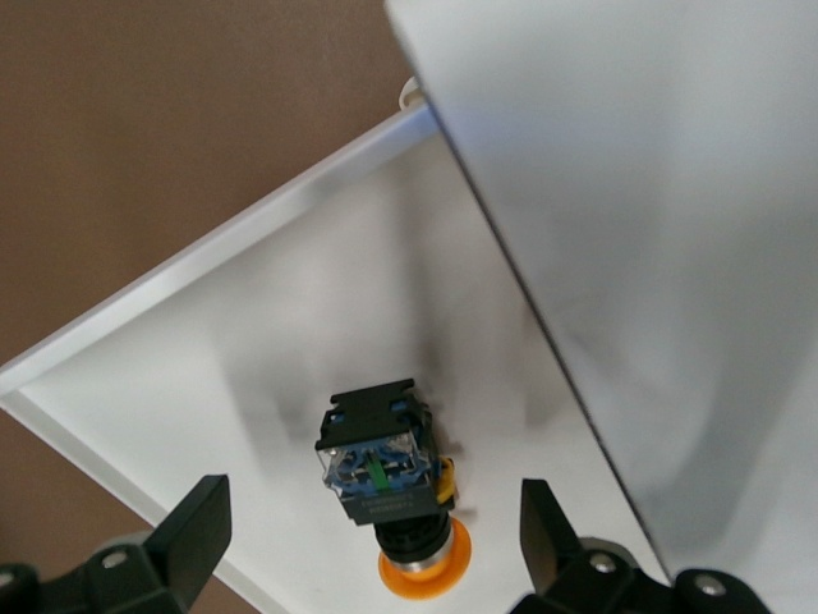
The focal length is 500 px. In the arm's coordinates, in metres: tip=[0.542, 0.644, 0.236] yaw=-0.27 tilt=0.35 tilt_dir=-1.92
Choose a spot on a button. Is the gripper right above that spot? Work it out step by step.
Button: pixel (384, 466)
Going straight down, the gripper lands at: (380, 484)
Offset right in the image: about 0.002 m
Offset up in the image: about 0.008 m
Image right, in the arm's axes = (cos(yaw), sin(yaw)) = (cos(-0.27), sin(-0.27)) = (0.964, -0.267)
Image up, in the arm's axes = (-sin(yaw), cos(yaw)) = (0.267, 0.964)
Move = offset right * image right + offset up * image up = 0.002 * (0.964, -0.267) + 0.008 * (0.267, 0.964) = (0.004, 0.007) m
New position = tip + move = (0.542, 0.644) + (0.004, 0.007) = (0.546, 0.651) m
Length of the move = sqrt(0.004^2 + 0.007^2) = 0.008 m
Lined up (within 0.02 m)? 0.008 < 0.02, so yes
